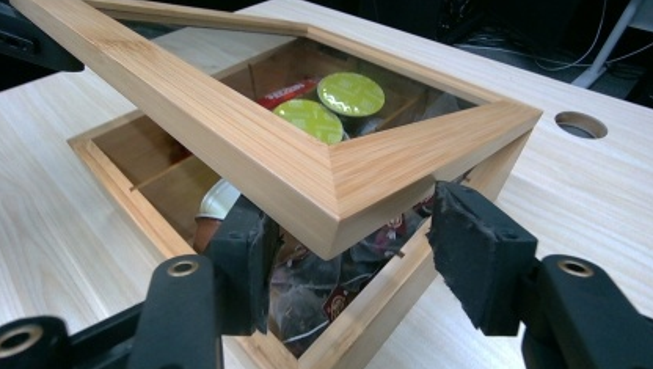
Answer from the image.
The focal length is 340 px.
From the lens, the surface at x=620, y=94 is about 155.5 cm away.
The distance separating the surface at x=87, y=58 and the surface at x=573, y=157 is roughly 38.6 cm.
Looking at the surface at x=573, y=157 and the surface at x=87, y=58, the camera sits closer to the surface at x=87, y=58.
